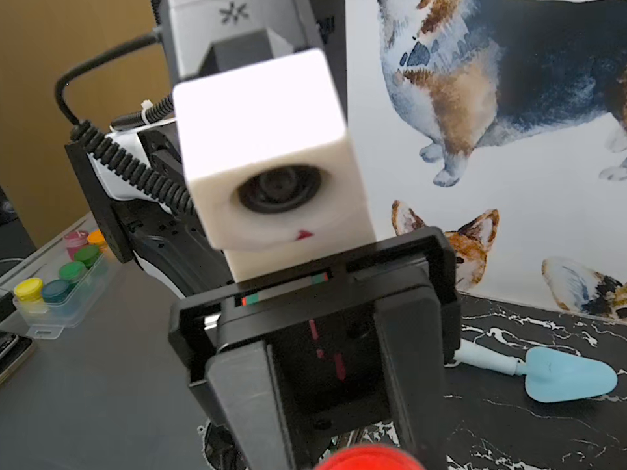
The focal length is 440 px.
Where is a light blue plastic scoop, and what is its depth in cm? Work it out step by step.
Position in the image: (561, 375)
Endpoints: (529, 395), (541, 347)
Size in the image = √((541 − 529)² + (395 − 347)²) = 49 px
True size ≈ 5.7 cm
Depth = focal length × true size / size in the image = 440 × 5.7 / 49 = 51.2 cm
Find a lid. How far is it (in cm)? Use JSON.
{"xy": [28, 288], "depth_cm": 55.4}
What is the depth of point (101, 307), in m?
0.59
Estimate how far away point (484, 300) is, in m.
0.58
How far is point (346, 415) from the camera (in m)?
0.17
